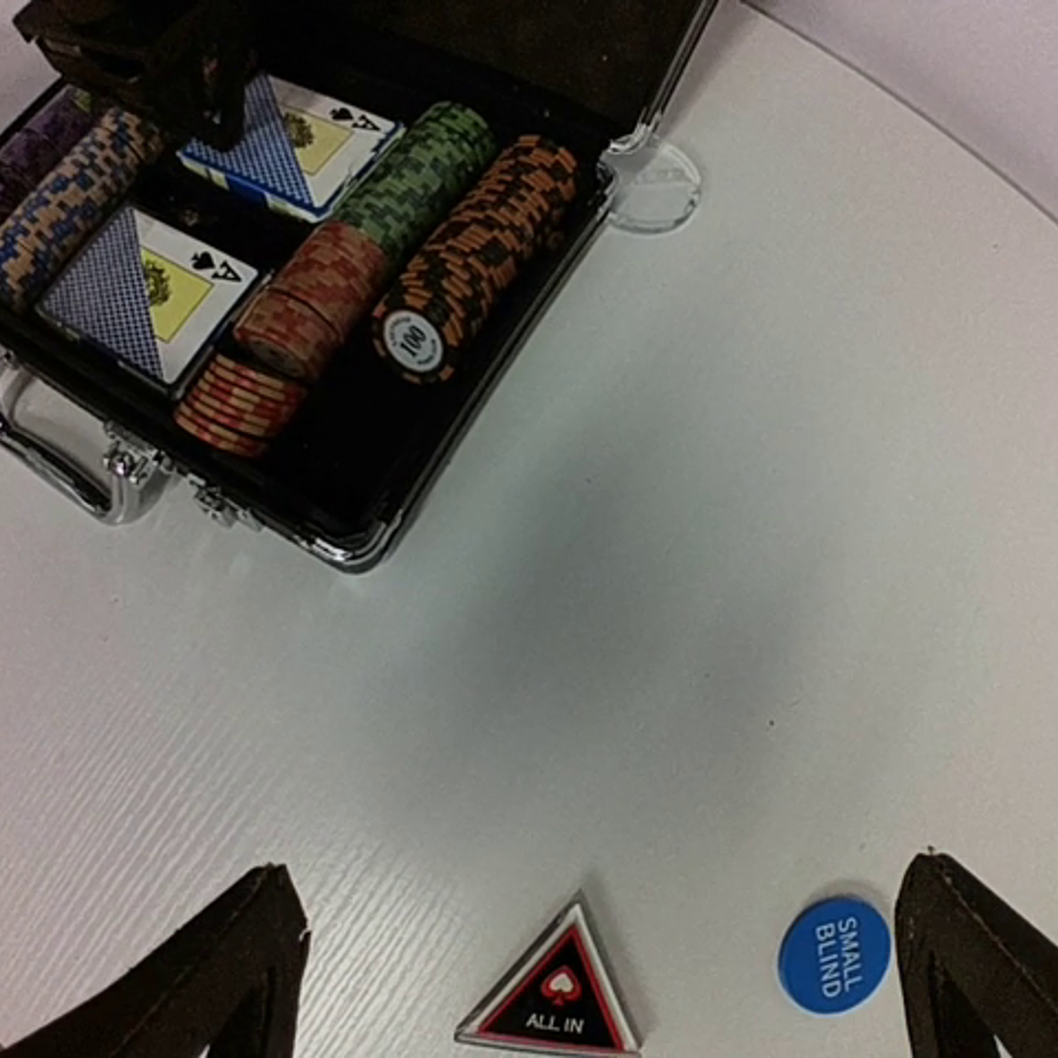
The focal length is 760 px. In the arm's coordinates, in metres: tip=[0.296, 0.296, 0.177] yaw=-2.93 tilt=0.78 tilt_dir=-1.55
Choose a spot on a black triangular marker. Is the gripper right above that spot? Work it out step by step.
Black triangular marker: at (556, 1003)
Going straight down, the gripper lands at: (508, 820)
Offset right in the image ≈ 0.015 m
Offset up in the image ≈ -0.071 m
Image right, in the arm's axes = (cos(yaw), sin(yaw)) = (cos(-2.93), sin(-2.93)) = (-0.978, -0.210)
Image up, in the arm's axes = (-sin(yaw), cos(yaw)) = (0.210, -0.978)
Move = offset right * image right + offset up * image up = 0.015 * (-0.978, -0.210) + (-0.071) * (0.210, -0.978) = (-0.030, 0.066) m
New position = tip + move = (0.296, 0.296) + (-0.030, 0.066) = (0.266, 0.362) m
Length of the move = sqrt((-0.030)^2 + 0.066^2) = 0.072 m
Lined up (within 0.02 m)? 0.072 >= 0.02, so no
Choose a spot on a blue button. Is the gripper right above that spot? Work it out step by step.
Blue button: at (834, 957)
Going straight down, the gripper lands at: (508, 820)
Offset right in the image ≈ 0.128 m
Offset up in the image ≈ -0.065 m
Image right, in the arm's axes = (cos(yaw), sin(yaw)) = (cos(-2.93), sin(-2.93)) = (-0.978, -0.210)
Image up, in the arm's axes = (-sin(yaw), cos(yaw)) = (0.210, -0.978)
Move = offset right * image right + offset up * image up = 0.128 * (-0.978, -0.210) + (-0.065) * (0.210, -0.978) = (-0.139, 0.037) m
New position = tip + move = (0.296, 0.296) + (-0.139, 0.037) = (0.157, 0.333) m
Length of the move = sqrt((-0.139)^2 + 0.037^2) = 0.144 m
Lined up (within 0.02 m)? 0.144 >= 0.02, so no
